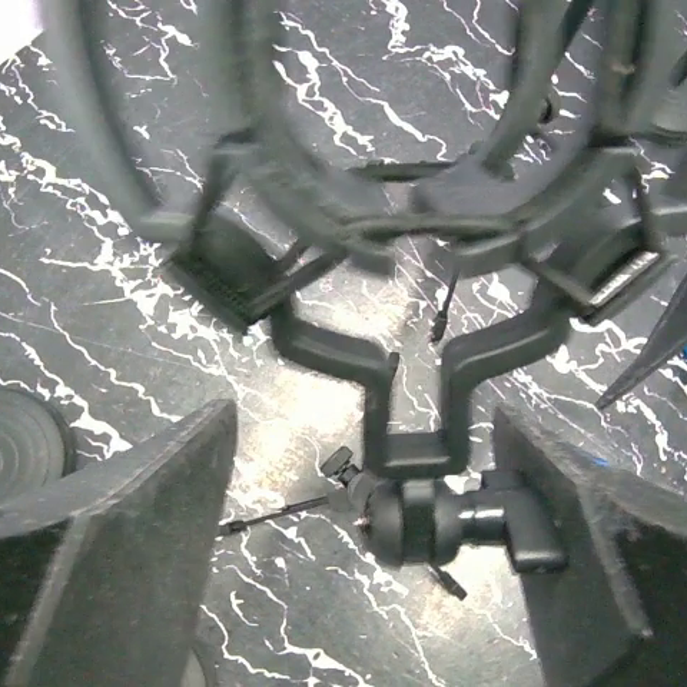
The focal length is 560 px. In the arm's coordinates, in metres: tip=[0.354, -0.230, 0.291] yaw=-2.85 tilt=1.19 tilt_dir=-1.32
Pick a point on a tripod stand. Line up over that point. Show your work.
Tripod stand: at (331, 465)
Where the gripper would land: (324, 487)
Offset right in the image ≈ 0.005 m
Offset up in the image ≈ 0.015 m
Image right, in the arm's axes = (cos(yaw), sin(yaw)) = (cos(-2.85), sin(-2.85)) = (-0.958, -0.287)
Image up, in the arm's axes = (-sin(yaw), cos(yaw)) = (0.287, -0.958)
Move = offset right * image right + offset up * image up = 0.005 * (-0.958, -0.287) + 0.015 * (0.287, -0.958) = (0.000, -0.016) m
Target = tip + move = (0.354, -0.230) + (0.000, -0.016) = (0.354, -0.246) m
Distance to move = sqrt(0.000^2 + (-0.016)^2) = 0.016 m
Lined up before the move (within 0.02 m)? 0.016 < 0.02, so yes
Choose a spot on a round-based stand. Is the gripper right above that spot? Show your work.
Round-based stand: at (0, 430)
Where the gripper would land: (324, 487)
Offset right in the image ≈ -0.222 m
Offset up in the image ≈ 0.033 m
Image right, in the arm's axes = (cos(yaw), sin(yaw)) = (cos(-2.85), sin(-2.85)) = (-0.958, -0.287)
Image up, in the arm's axes = (-sin(yaw), cos(yaw)) = (0.287, -0.958)
Move = offset right * image right + offset up * image up = -0.222 * (-0.958, -0.287) + 0.033 * (0.287, -0.958) = (0.222, 0.032) m
Target = tip + move = (0.354, -0.230) + (0.222, 0.032) = (0.576, -0.198) m
Distance to move = sqrt(0.222^2 + 0.032^2) = 0.224 m
Lined up (within 0.02 m)? 0.224 >= 0.02, so no
